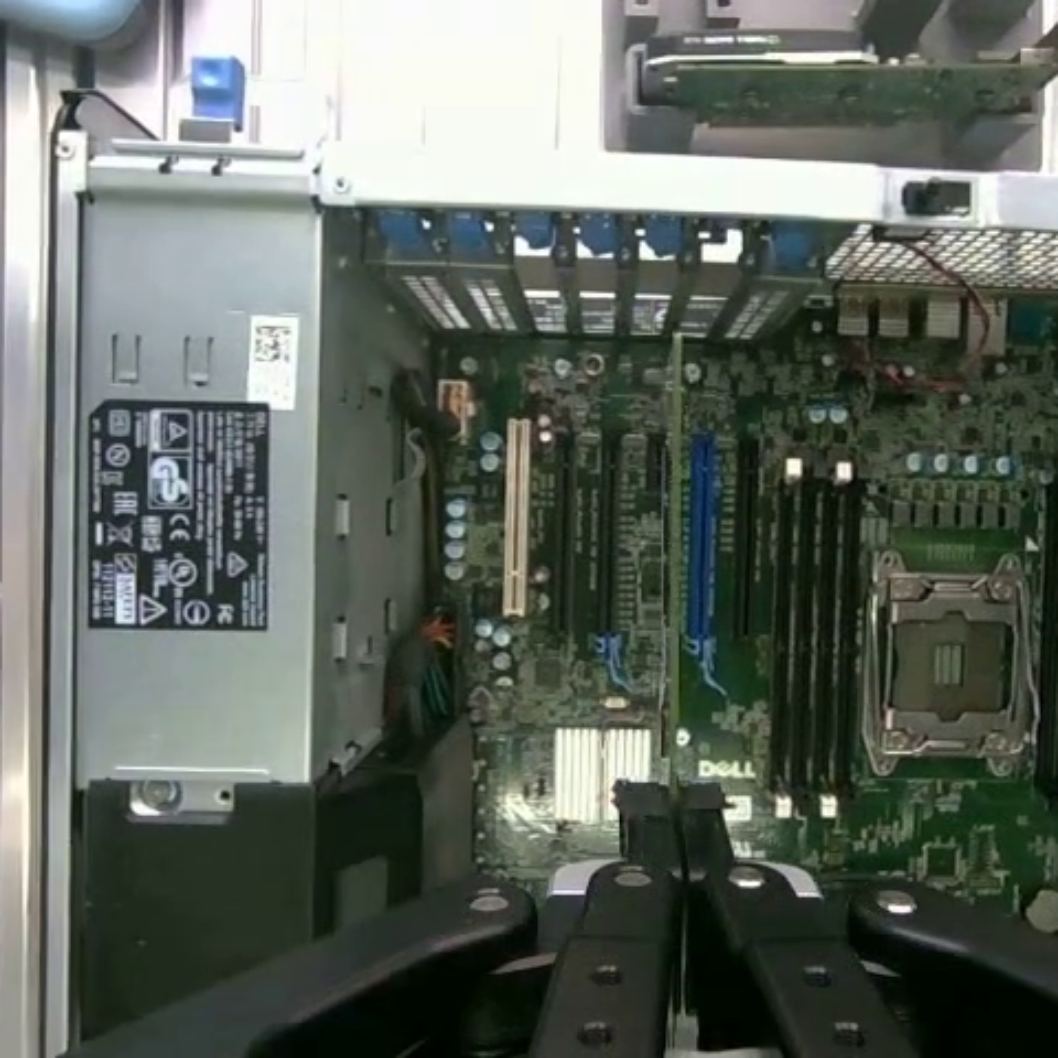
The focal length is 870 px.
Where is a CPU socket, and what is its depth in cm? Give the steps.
Pixel: (948, 673)
Endpoints: (949, 756), (952, 573)
Size in the image = √((952 − 949)² + (756 − 573)²) = 183 px
Real size ≈ 8.4 cm
Distance = focal length × real size ÷ size in the image = 870 × 8.4 ÷ 183 = 39.9 cm
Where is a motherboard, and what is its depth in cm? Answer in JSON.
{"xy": [752, 571], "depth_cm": 39.3}
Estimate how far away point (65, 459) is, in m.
0.240
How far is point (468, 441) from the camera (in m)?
0.387
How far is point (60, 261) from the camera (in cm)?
23.7
